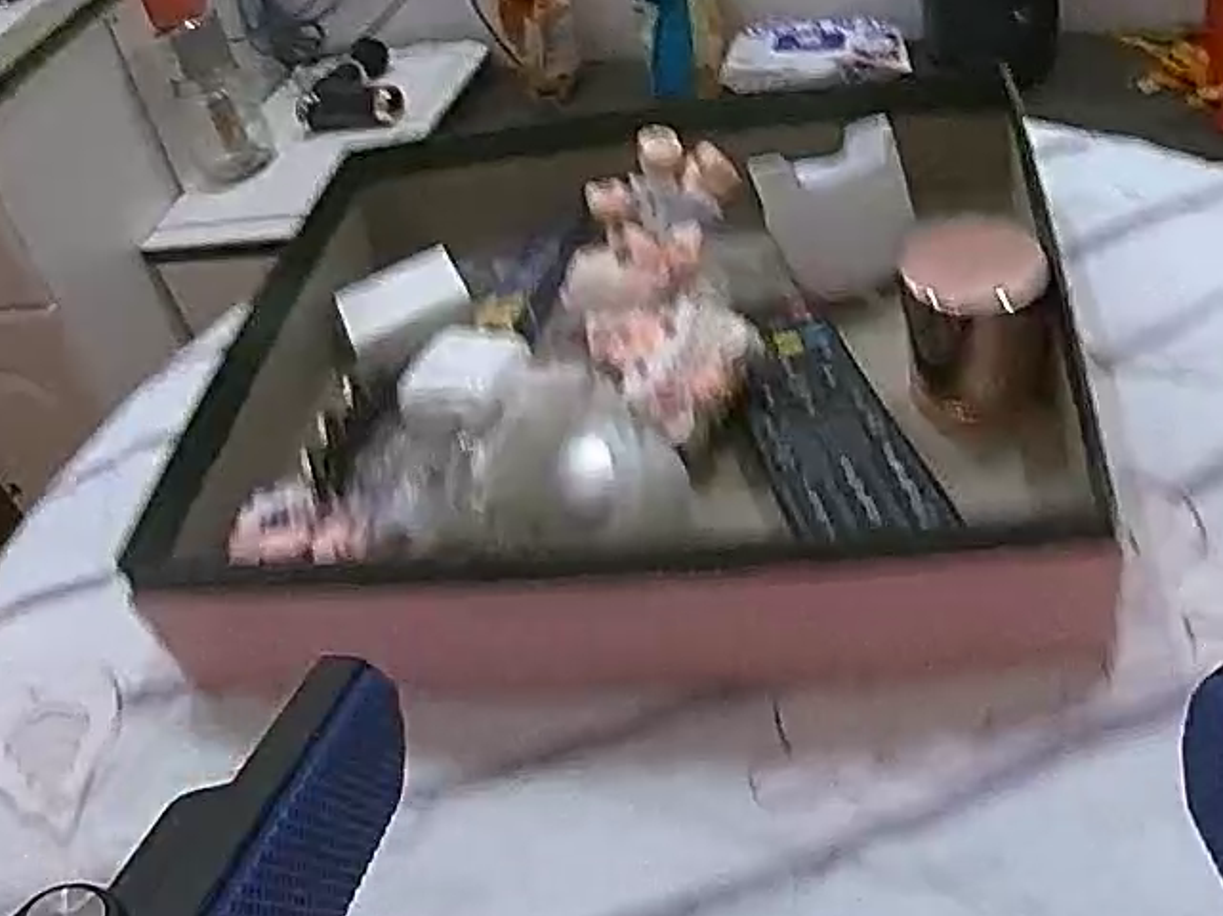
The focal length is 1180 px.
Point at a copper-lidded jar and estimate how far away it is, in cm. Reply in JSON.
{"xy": [974, 271], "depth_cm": 34.8}
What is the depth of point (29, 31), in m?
0.953
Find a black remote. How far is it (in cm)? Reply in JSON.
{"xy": [846, 478], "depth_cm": 33.8}
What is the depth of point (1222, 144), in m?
1.035
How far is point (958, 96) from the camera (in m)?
0.445
